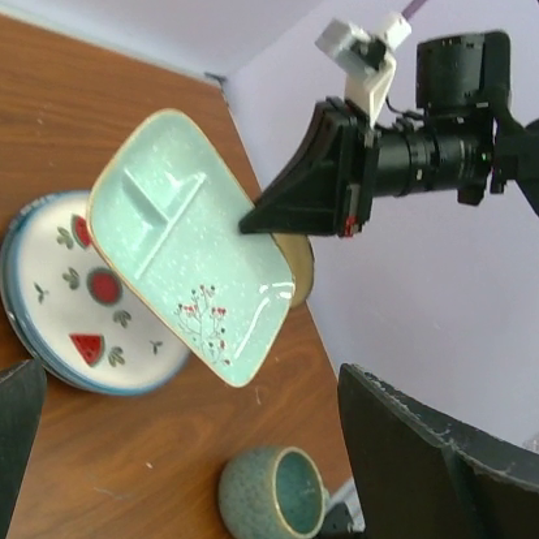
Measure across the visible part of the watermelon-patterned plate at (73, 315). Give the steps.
Physical span ≈ 19.6 cm
Edge pixels: (19, 212), (135, 393)
Span in the image = √((135 − 19)² + (393 − 212)²) = 215 px
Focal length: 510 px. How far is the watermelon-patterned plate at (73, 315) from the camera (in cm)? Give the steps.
Distance = focal length × physical span ÷ span in the image = 510 × 19.6 ÷ 215 = 46.5 cm
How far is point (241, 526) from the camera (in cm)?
52.2
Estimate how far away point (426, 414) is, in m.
0.102
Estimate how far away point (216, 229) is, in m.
0.426
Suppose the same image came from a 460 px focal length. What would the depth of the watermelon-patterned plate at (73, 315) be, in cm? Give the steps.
Distance = focal length × physical span ÷ span in the image = 460 × 19.6 ÷ 215 = 41.9 cm
